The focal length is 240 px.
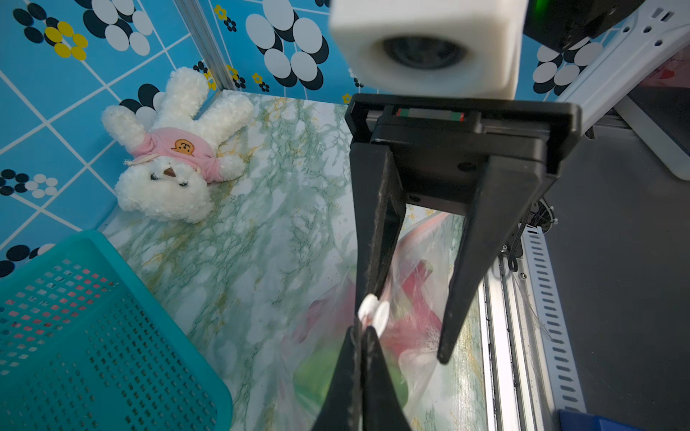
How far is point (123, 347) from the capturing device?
35.6cm

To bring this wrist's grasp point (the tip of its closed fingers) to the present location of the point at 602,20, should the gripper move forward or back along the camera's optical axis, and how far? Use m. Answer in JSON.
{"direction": "forward", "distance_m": 0.048}

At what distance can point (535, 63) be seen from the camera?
561 millimetres

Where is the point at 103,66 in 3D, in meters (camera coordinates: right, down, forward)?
(-0.480, -0.242, 0.456)

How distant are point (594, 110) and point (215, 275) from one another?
0.599 meters

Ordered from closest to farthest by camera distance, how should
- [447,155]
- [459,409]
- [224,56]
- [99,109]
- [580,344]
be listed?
[447,155], [459,409], [580,344], [99,109], [224,56]

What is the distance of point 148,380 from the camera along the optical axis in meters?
0.339

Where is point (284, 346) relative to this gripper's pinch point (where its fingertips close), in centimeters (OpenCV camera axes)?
(-10.6, 14.7, 25.7)

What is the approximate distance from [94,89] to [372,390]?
2.198ft

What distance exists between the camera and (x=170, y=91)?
1.609ft

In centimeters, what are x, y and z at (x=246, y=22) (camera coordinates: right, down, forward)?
(-28.1, -43.2, 61.3)

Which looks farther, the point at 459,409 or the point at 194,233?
the point at 194,233

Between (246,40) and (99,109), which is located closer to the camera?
(99,109)

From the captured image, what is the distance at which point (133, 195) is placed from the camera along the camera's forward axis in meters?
0.398

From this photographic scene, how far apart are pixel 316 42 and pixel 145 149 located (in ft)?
1.475

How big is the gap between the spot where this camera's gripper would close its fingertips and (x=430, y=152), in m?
0.080

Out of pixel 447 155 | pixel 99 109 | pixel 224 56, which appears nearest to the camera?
pixel 447 155

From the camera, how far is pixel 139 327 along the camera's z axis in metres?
0.370

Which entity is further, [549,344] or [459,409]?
[549,344]

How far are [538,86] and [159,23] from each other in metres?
0.904

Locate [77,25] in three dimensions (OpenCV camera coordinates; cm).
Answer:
(-47.9, -28.3, 41.3)

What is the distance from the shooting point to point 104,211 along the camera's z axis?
494 millimetres

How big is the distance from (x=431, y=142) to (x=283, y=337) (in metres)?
0.363

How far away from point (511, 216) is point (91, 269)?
0.538 metres

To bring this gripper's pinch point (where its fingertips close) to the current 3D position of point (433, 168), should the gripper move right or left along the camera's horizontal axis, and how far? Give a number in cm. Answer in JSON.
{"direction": "right", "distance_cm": 3.8}

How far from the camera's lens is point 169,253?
1.435 feet

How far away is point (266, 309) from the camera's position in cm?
38.7
